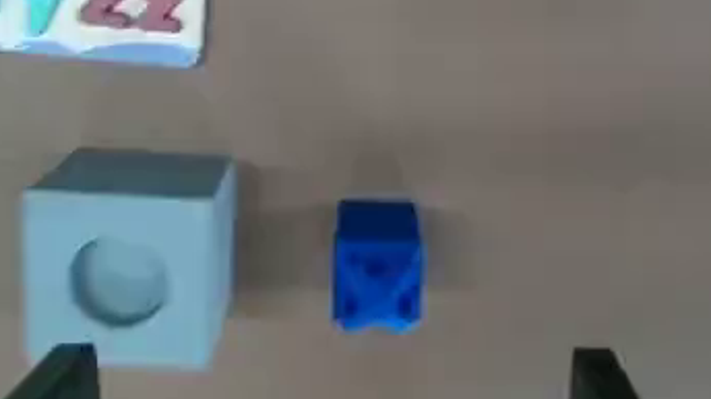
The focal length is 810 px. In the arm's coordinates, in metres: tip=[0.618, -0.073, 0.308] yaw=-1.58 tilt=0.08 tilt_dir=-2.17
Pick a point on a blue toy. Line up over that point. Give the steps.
Blue toy: at (379, 263)
Spot straight below the gripper: (342, 96)
Offset right in the image ≈ 0.018 m
Offset up in the image ≈ -0.074 m
Image right, in the arm's axes = (cos(yaw), sin(yaw)) = (cos(-1.58), sin(-1.58)) = (-0.009, -1.000)
Image up, in the arm's axes = (-sin(yaw), cos(yaw)) = (1.000, -0.009)
Move = offset right × image right + offset up × image up = 0.018 × (-0.009, -1.000) + (-0.074) × (1.000, -0.009) = (-0.074, -0.017) m
Goal = tip + move = (0.618, -0.073) + (-0.074, -0.017) = (0.544, -0.090) m
Distance to move = √((-0.074)² + (-0.017)²) = 0.076 m
Lined up to begin with (within 0.02 m)? 0.076 ≥ 0.02, so no
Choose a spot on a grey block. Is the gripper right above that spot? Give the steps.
Grey block: at (129, 259)
Spot straight below the gripper: (342, 96)
Offset right in the image ≈ -0.107 m
Offset up in the image ≈ -0.070 m
Image right, in the arm's axes = (cos(yaw), sin(yaw)) = (cos(-1.58), sin(-1.58)) = (-0.009, -1.000)
Image up, in the arm's axes = (-sin(yaw), cos(yaw)) = (1.000, -0.009)
Move = offset right × image right + offset up × image up = -0.107 × (-0.009, -1.000) + (-0.070) × (1.000, -0.009) = (-0.069, 0.108) m
Goal = tip + move = (0.618, -0.073) + (-0.069, 0.108) = (0.549, 0.035) m
Distance to move = √((-0.069)² + 0.108²) = 0.128 m
Lined up (within 0.02 m)? 0.128 ≥ 0.02, so no
